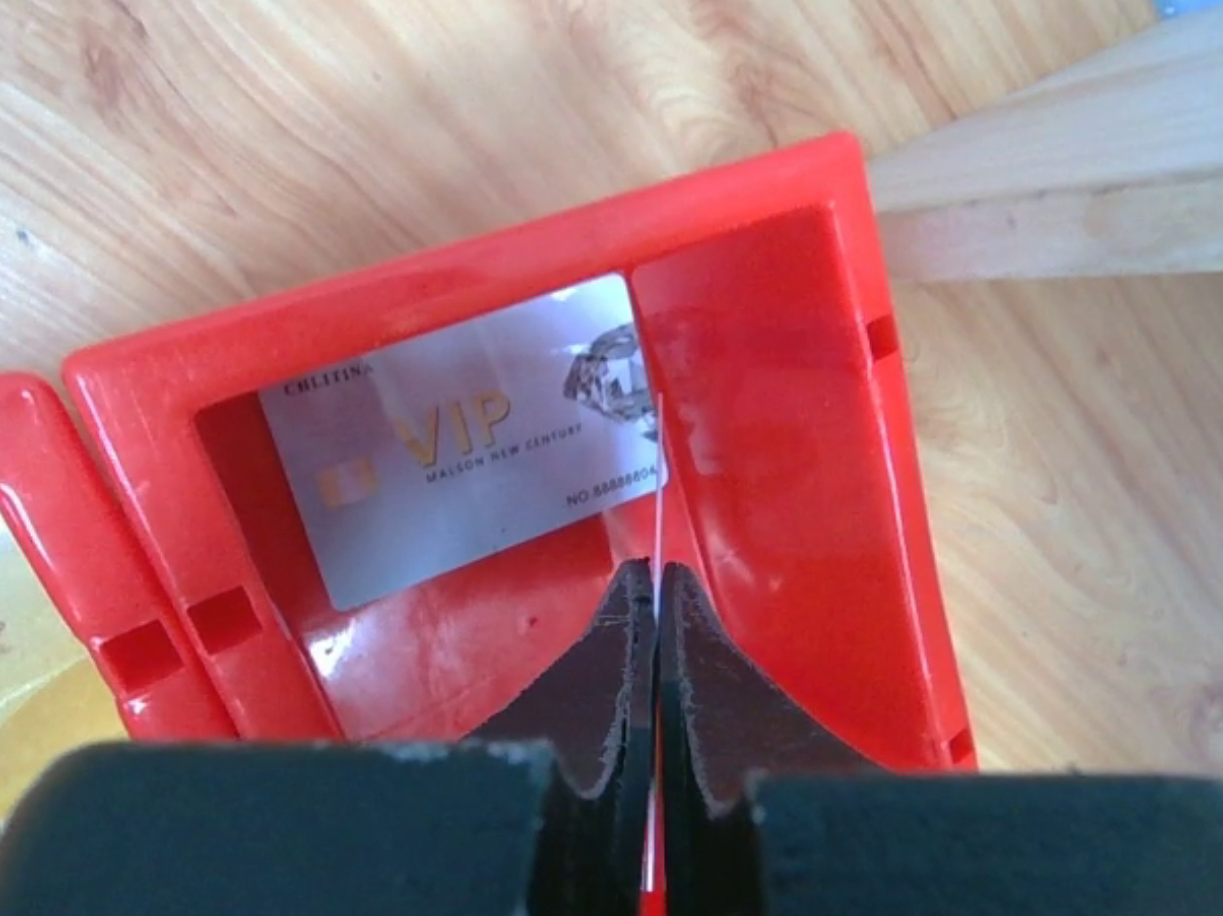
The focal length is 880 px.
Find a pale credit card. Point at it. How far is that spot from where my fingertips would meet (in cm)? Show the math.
Where the fingertips would meet: pixel (655, 583), depth ≈ 14.9 cm
Pale credit card: pixel (472, 435), depth ≈ 19.7 cm
Ahead = object depth - fingertip depth = 19.7 - 14.9 = 4.8 cm
Right of the fingertips ≈ -4.2 cm
Down from the fingertips ≈ -2.7 cm
Straight-line distance = √(ahead² + right² + down²) = √(4.8² + (-4.2)² + (-2.7)²) = 6.9 cm
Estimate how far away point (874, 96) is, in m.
0.245
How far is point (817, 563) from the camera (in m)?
0.187
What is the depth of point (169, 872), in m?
0.030
